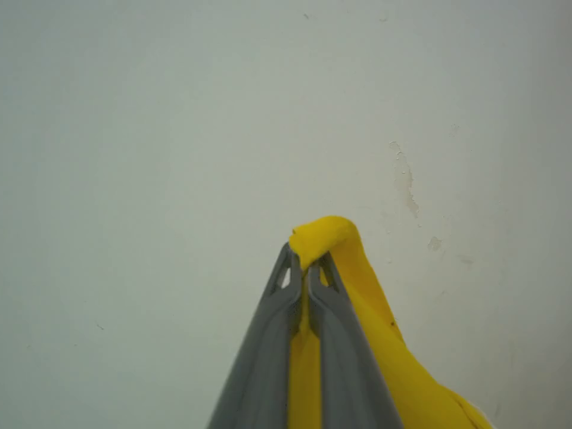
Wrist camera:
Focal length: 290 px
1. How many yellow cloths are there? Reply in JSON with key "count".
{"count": 1}
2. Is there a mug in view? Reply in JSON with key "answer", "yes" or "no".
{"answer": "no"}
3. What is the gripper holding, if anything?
The gripper is holding a piece of yellow fabric.
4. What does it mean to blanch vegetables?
Boil briefly, then cool in ice water
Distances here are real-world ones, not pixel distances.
5. Now find how far point 99,288 is from point 195,326. Tell me briefly.
Straight line: 105 mm.
6. Estimate the distance that separates point 362,200 and the pale wall seen at 114,149. Tell me briefly.
Estimated: 274 mm.
